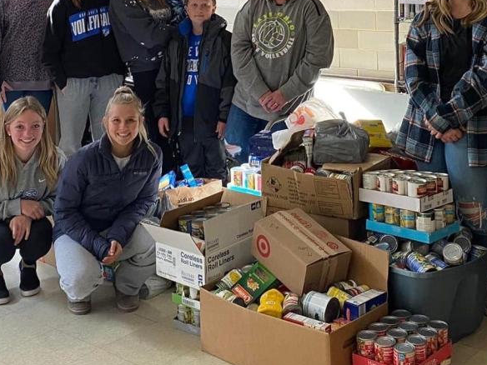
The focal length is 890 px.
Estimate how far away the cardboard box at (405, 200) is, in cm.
323.1
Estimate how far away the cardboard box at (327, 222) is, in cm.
343.2
